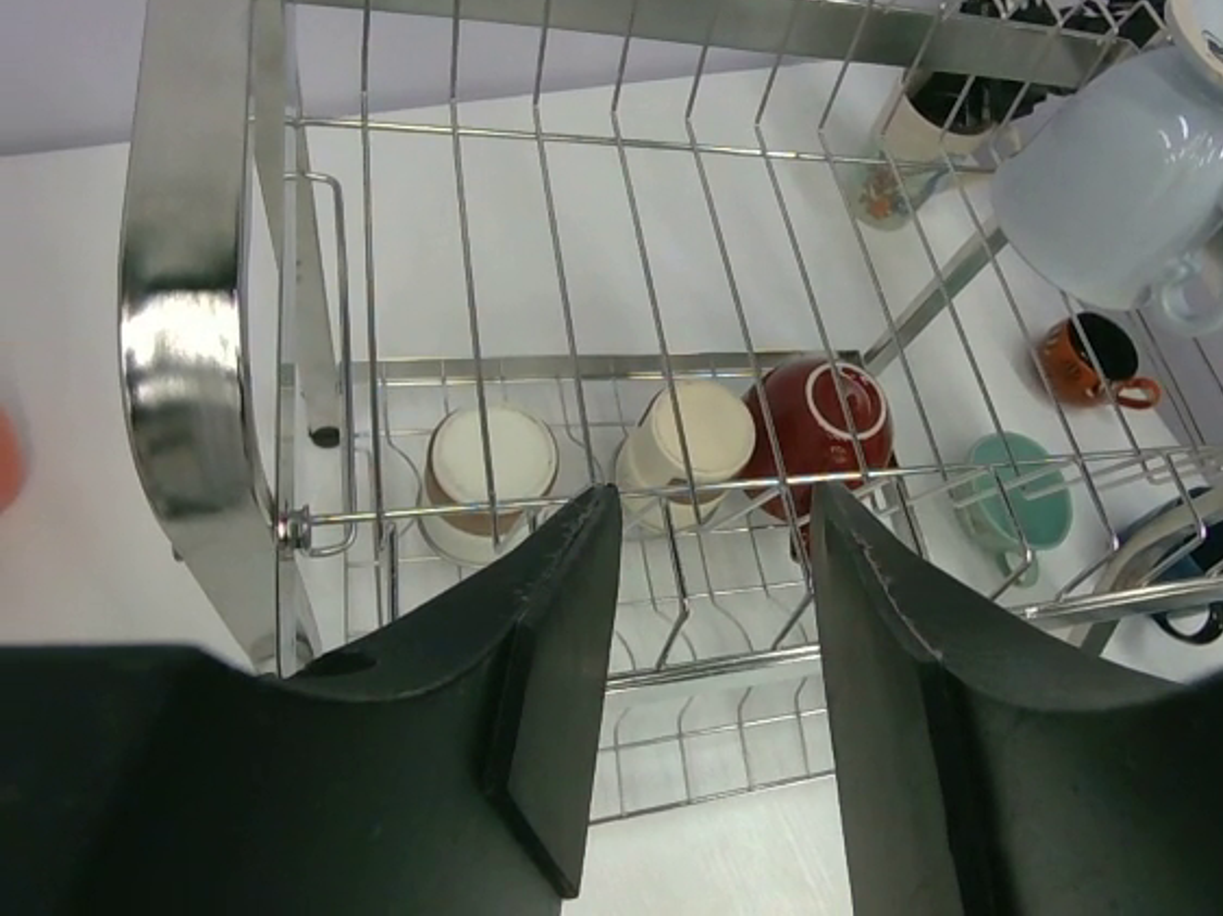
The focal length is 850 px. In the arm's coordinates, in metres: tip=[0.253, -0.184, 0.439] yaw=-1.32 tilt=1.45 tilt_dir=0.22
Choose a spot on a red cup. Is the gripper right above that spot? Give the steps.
Red cup: at (814, 438)
Spot straight below the gripper: (501, 806)
Gap right in the image ≈ 0.154 m
Gap up in the image ≈ 0.201 m
Image right, in the arm's axes = (cos(yaw), sin(yaw)) = (cos(-1.32), sin(-1.32)) = (0.248, -0.969)
Image up, in the arm's axes = (-sin(yaw), cos(yaw)) = (0.969, 0.248)
Move = gap right * image right + gap up * image up = 0.154 * (0.248, -0.969) + 0.201 * (0.969, 0.248) = (0.233, -0.099) m
Goal = tip + move = (0.253, -0.184) + (0.233, -0.099) = (0.486, -0.283) m
Distance to move = sqrt(0.233^2 + (-0.099)^2) = 0.253 m
Lined up (within 0.02 m)? 0.253 >= 0.02, so no
